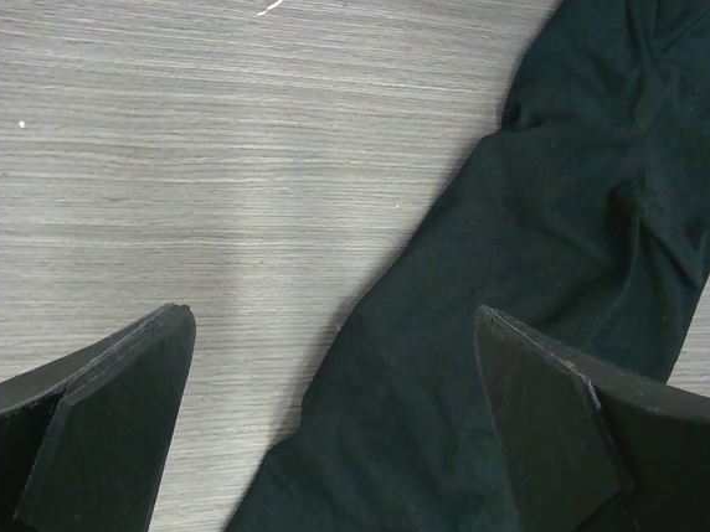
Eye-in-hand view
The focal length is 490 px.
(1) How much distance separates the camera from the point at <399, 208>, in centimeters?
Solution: approx. 31.1 cm
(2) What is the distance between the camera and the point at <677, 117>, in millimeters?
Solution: approx. 350 mm
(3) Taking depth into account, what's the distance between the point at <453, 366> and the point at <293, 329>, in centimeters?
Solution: approx. 10.5 cm
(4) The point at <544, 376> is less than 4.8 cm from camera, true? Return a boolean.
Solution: false
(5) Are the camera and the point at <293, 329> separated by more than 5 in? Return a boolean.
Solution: true
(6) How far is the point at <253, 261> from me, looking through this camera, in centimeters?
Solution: approx. 28.5 cm
